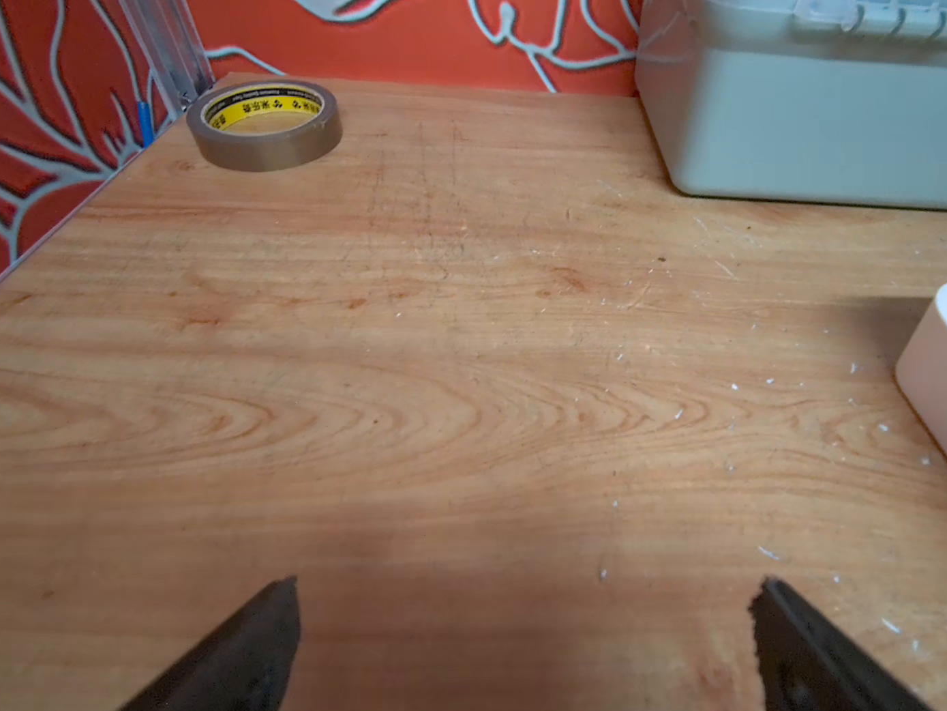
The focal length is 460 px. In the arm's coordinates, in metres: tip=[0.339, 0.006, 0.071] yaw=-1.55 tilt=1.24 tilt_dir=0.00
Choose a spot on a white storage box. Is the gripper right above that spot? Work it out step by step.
White storage box: pixel (865, 74)
Going straight down, the gripper lands at: (510, 667)
Offset right in the picture ≈ 0.182 m
Offset up in the picture ≈ 0.232 m
Picture right, in the arm's axes = (cos(yaw), sin(yaw)) = (cos(-1.55), sin(-1.55)) = (0.021, -1.000)
Picture up, in the arm's axes = (-sin(yaw), cos(yaw)) = (1.000, 0.021)
Move = offset right × picture right + offset up × picture up = 0.182 × (0.021, -1.000) + 0.232 × (1.000, 0.021) = (0.236, -0.177) m
New position = tip + move = (0.339, 0.006) + (0.236, -0.177) = (0.575, -0.171) m
Length of the move = √(0.236² + (-0.177)²) = 0.295 m
Lined up (within 0.02 m)? 0.295 ≥ 0.02, so no
